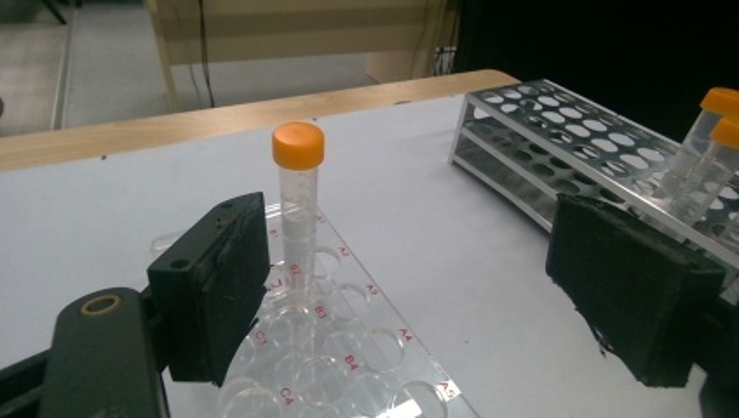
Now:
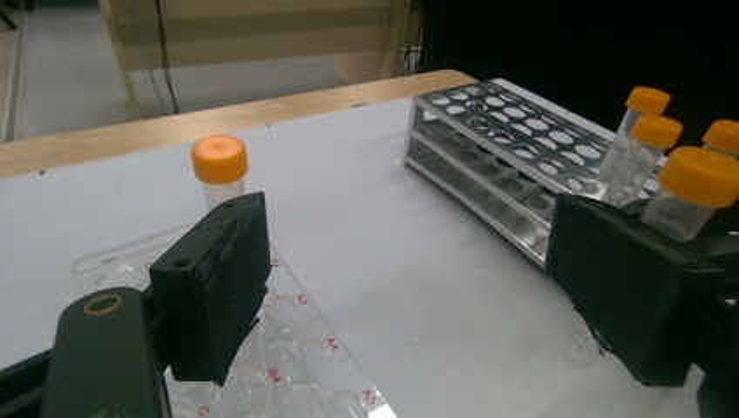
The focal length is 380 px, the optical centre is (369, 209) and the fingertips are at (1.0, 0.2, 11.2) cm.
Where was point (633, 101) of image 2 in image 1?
[708, 103]
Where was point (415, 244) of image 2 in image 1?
[466, 242]
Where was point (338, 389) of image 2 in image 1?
[414, 379]
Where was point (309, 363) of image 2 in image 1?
[381, 352]
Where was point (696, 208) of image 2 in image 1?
out of view
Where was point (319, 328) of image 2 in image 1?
[391, 318]
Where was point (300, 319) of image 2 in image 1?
[371, 309]
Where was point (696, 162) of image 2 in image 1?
out of view
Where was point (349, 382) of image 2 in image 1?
[425, 373]
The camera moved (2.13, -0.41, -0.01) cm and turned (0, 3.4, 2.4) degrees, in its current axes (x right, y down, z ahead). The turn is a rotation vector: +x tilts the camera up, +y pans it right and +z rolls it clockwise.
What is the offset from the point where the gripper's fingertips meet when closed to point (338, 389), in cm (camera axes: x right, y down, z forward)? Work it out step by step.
In image 1: (414, 379)
Lens distortion: small
Without the rotation = (414, 379) rotated by (0, -3.4, -2.4) degrees = (398, 376)
Shift in x = 398 − 338 = 60 px
Pixels from centre = 398 − 369 = 29 px
Depth = (focal length × move right − pixels from centre × move ahead) / shift = (380 × 2.13 − 29 × (-0.01)) / 60 = (809.4 − (-0.29)) / 60 = 809.69 / 60 = 13.5 cm
Right of the camera = (x − centre x) × depth / focal length = (338 − 369) × 13.5 / 380 = -1.1 cm
Down from the camera = (y − centre y) × depth / focal length = (389 − 209) × 13.5 / 380 = 6.4 cm
Offset = (right, down, depth) − fingertips = (-1.1, 6.4, 13.5) − (1.0, 0.2, 11.2) = (-2.1, 6.2, 2.3) cm
Between the fingers? no
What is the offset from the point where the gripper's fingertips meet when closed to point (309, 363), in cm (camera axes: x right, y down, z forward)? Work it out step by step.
In image 1: (381, 352)
Lens distortion: small
Without the rotation = (381, 352) rotated by (0, -3.4, -2.4) degrees = (364, 352)
Shift in x = 364 − 309 = 55 px
Pixels from centre = 364 − 369 = -5 px
Depth = (focal length × move right − pixels from centre × move ahead) / shift = (380 × 2.13 − (-5) × (-0.01)) / 55 = (809.4 − 0.05) / 55 = 809.35 / 55 = 14.7 cm
Right of the camera = (x − centre x) × depth / focal length = (309 − 369) × 14.7 / 380 = -2.3 cm
Down from the camera = (y − centre y) × depth / focal length = (363 − 209) × 14.7 / 380 = 6.0 cm
Offset = (right, down, depth) − fingertips = (-2.3, 6.0, 14.7) − (1.0, 0.2, 11.2) = (-3.3, 5.8, 3.5) cm
Between the fingers? no
